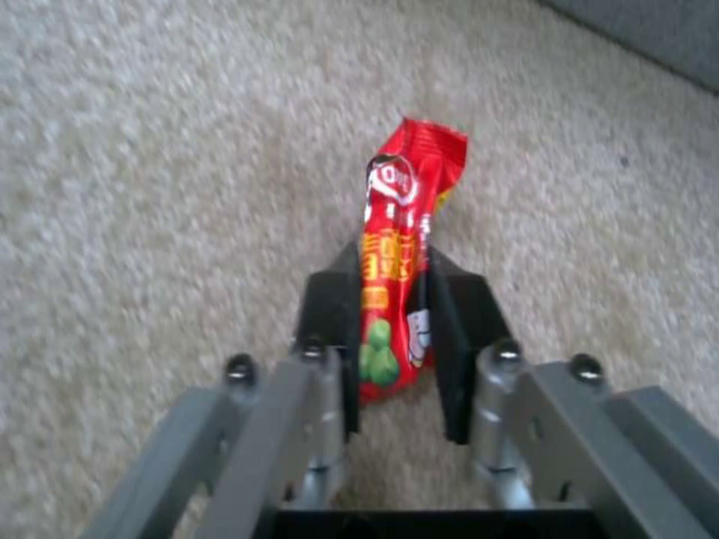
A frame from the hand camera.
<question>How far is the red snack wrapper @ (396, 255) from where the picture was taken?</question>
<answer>11.7 centimetres or so.</answer>
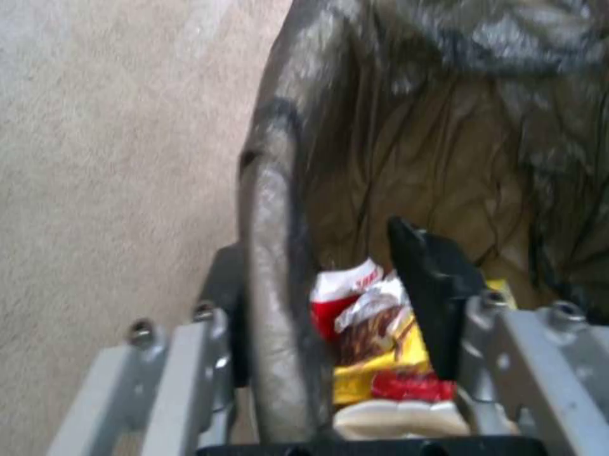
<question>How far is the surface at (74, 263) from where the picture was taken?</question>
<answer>28.4 centimetres or so.</answer>
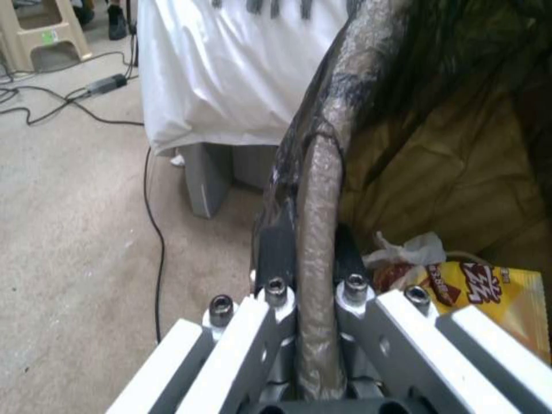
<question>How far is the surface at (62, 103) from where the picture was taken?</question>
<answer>114.9 centimetres or so.</answer>
